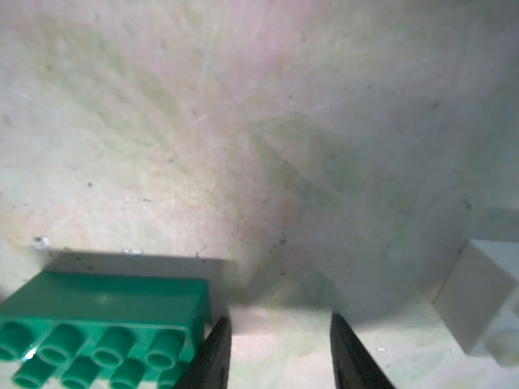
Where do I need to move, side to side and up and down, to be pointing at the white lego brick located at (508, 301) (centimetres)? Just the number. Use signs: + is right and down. 6.5, -3.7
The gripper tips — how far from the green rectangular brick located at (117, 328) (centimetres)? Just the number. 5.8
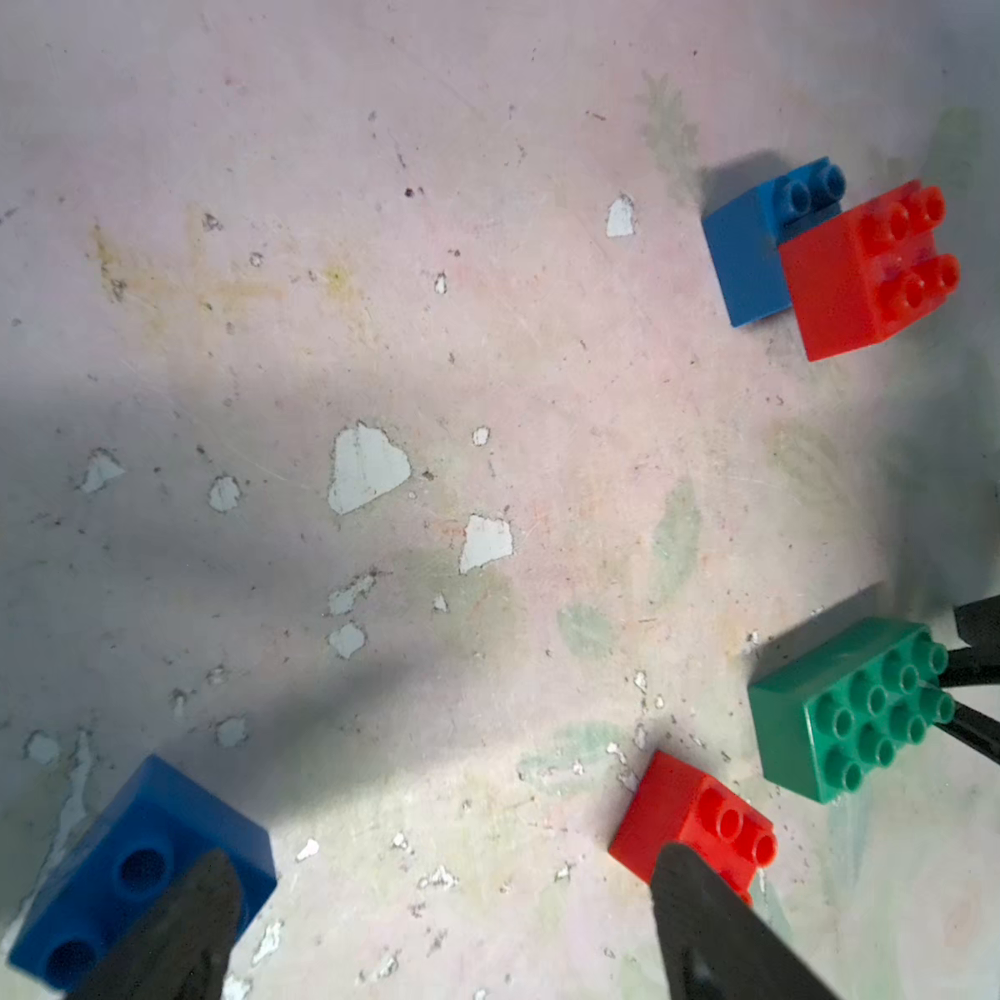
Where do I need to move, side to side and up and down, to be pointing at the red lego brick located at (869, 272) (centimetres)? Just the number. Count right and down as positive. 10.5, -8.0
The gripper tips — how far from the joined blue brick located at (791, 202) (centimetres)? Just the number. 17.4
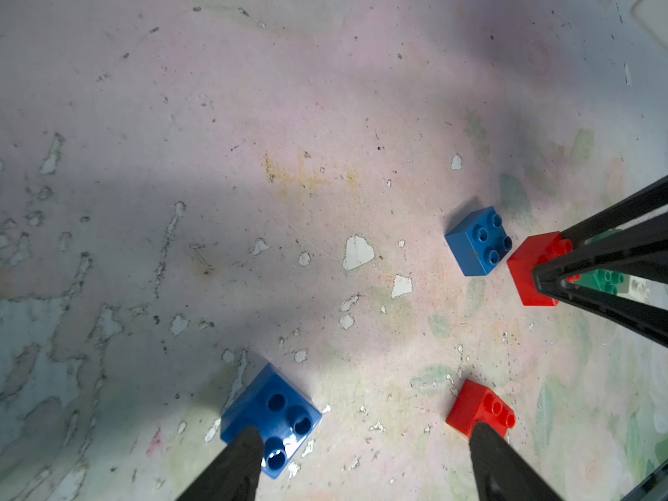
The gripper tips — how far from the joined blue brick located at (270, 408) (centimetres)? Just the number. 4.7
